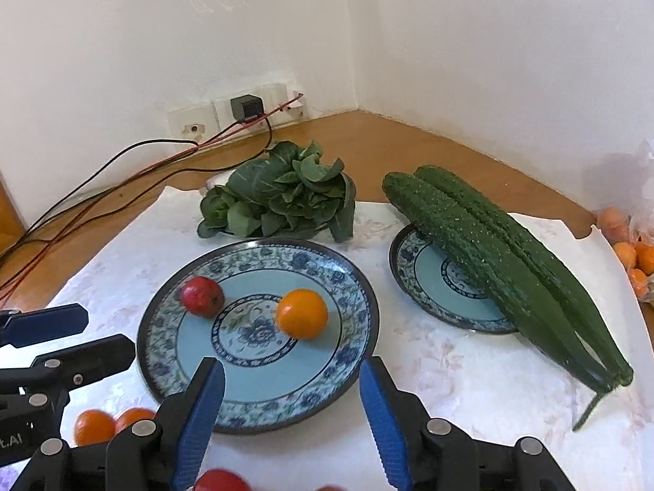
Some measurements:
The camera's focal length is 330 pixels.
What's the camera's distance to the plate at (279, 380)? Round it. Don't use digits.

Eight inches.

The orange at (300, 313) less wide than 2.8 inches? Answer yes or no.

Yes.

